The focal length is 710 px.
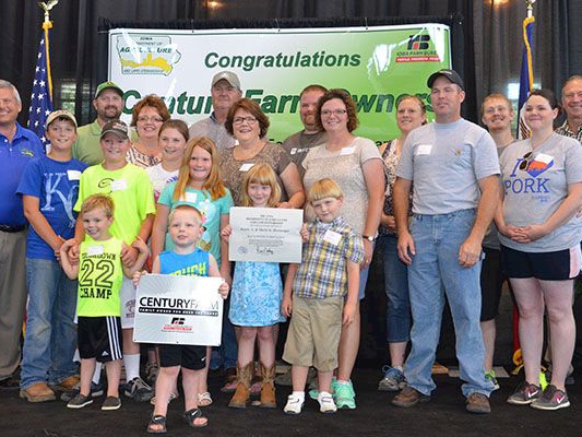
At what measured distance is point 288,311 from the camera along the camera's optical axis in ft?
11.3

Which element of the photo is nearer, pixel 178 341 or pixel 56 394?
pixel 178 341

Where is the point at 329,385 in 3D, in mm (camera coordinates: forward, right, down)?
(3448, 186, 809)

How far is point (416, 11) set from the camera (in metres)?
5.36

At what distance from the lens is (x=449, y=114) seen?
3512 mm

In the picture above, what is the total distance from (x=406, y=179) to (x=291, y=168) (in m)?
0.60

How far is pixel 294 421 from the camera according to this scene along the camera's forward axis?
3.24m

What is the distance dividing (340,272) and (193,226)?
753mm

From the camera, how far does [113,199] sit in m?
3.53

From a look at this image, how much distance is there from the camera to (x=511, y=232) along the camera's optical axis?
3563 millimetres

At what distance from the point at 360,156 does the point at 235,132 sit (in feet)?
2.24

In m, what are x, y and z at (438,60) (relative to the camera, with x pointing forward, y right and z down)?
(4.91, 1.02, -1.09)

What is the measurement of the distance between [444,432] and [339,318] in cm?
71

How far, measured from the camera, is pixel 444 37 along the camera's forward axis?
4.92 metres

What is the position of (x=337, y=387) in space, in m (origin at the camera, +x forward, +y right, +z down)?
(3.55, 0.23, 0.84)

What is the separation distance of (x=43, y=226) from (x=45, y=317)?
1.54ft

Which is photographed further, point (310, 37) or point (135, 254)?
point (310, 37)

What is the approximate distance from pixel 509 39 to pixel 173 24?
2451 millimetres

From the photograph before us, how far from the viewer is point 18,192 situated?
3.66 m

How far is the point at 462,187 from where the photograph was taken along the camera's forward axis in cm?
343

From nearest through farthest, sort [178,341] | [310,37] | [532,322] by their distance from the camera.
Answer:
1. [178,341]
2. [532,322]
3. [310,37]

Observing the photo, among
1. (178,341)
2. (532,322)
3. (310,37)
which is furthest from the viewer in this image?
(310,37)
